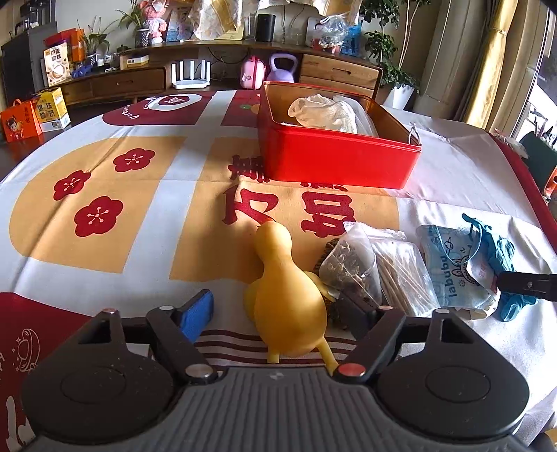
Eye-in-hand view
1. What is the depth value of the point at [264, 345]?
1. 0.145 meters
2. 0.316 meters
1. 0.145 meters
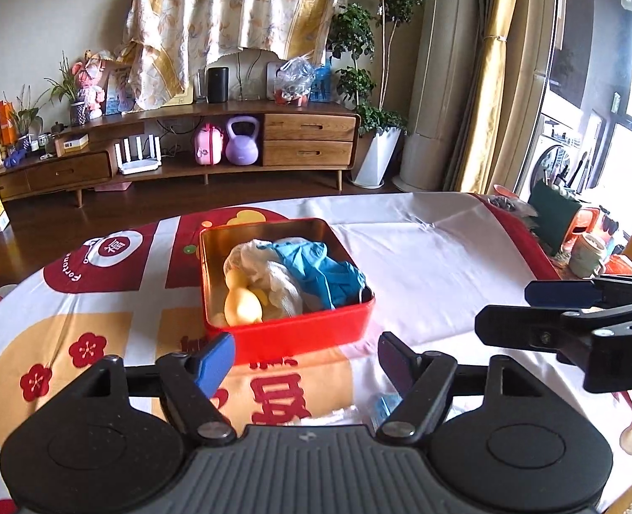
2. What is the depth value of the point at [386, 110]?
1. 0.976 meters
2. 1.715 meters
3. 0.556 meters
2. 1.715 meters
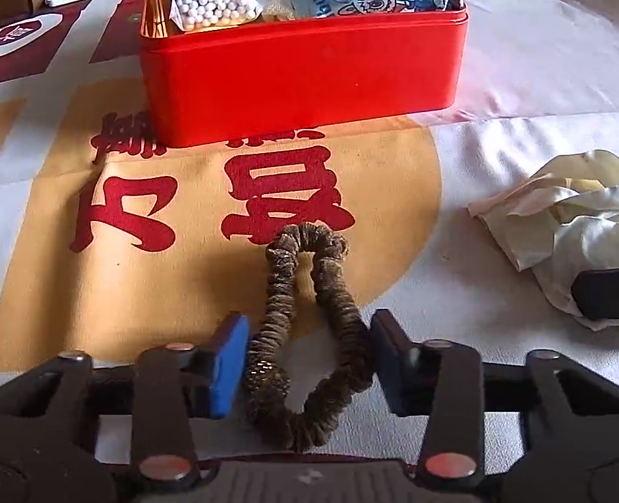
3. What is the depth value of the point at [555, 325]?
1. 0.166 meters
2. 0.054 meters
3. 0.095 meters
1. 0.166 meters
